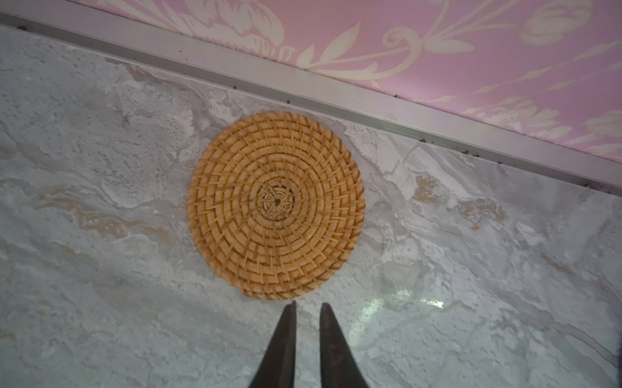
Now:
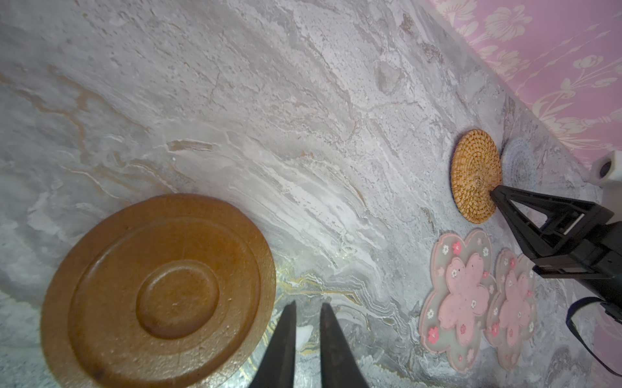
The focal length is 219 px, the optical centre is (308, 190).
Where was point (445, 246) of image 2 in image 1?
out of view
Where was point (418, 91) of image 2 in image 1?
[460, 284]
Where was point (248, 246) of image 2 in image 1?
out of view
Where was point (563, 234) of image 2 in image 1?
out of view
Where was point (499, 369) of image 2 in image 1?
out of view
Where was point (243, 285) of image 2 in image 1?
out of view
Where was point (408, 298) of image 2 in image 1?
out of view
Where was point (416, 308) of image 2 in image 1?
out of view
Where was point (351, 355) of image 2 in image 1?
on the gripper
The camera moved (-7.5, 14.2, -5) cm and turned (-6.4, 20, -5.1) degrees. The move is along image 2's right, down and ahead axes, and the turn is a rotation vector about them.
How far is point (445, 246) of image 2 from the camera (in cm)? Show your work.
Match in image 1: out of view, so can't triangulate
Depth ~ 24.0 cm
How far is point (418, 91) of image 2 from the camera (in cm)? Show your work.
Match in image 1: (460, 284)
Lens distortion: small, but non-square pixels can throw off triangulation
Depth ~ 22.6 cm
